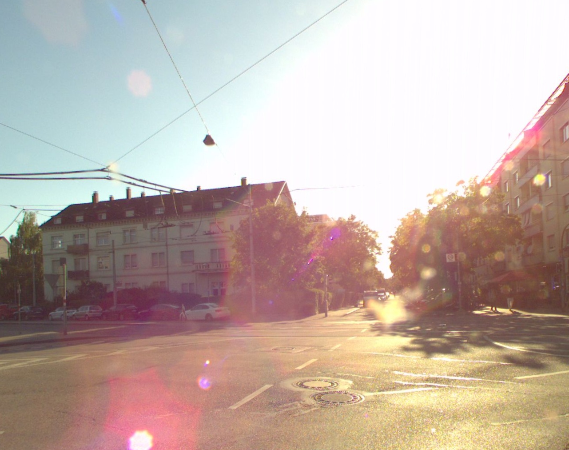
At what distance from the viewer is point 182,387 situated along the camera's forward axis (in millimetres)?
6662

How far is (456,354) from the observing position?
31.7ft

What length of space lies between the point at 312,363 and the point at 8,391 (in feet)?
18.2

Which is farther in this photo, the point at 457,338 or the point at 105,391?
the point at 457,338

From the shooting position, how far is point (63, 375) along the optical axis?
810 cm

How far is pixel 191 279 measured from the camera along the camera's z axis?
5762cm

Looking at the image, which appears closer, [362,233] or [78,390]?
[78,390]

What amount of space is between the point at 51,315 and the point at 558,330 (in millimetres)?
46195

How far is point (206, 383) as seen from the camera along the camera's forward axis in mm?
7073

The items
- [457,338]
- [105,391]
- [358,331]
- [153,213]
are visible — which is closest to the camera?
[105,391]

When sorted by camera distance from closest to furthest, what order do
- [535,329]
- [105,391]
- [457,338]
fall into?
[105,391]
[457,338]
[535,329]

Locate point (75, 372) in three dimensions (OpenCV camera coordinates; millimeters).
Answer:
(-4249, 2957, 8387)

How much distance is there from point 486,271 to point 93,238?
191 feet

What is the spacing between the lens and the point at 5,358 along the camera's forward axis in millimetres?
11756

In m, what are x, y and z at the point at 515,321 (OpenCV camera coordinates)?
(10.32, 4.30, 18.89)

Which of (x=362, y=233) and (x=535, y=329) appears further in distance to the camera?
(x=362, y=233)

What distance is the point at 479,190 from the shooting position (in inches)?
1359

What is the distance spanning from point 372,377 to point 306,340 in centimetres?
691

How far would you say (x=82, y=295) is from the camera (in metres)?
53.1

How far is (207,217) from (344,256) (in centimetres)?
2732

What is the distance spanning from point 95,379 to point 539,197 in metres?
43.0

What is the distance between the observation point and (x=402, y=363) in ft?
28.8

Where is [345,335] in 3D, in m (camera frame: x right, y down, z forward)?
(2.26, 4.09, 15.70)
